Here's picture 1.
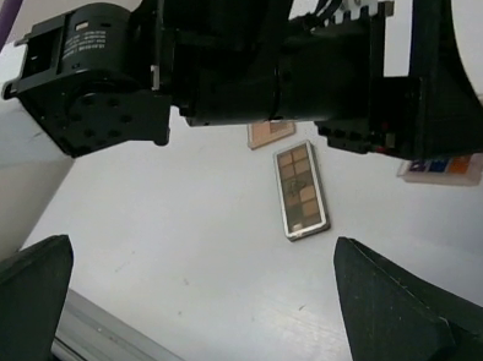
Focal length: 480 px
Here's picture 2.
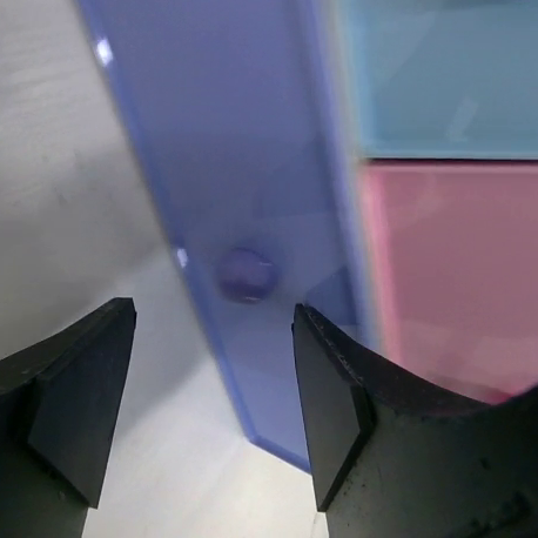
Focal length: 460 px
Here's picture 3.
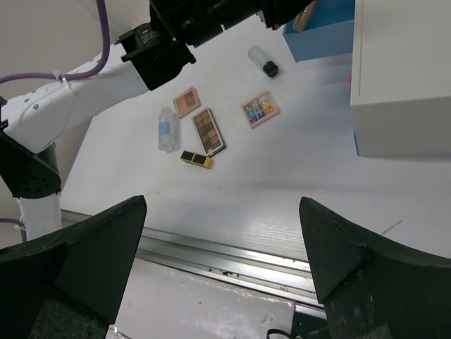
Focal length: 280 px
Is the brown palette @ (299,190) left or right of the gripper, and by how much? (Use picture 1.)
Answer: Right: 10.1 cm
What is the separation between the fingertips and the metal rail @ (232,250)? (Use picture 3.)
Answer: Approximately 39.9 cm
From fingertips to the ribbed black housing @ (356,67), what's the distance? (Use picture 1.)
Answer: Approximately 18.5 cm
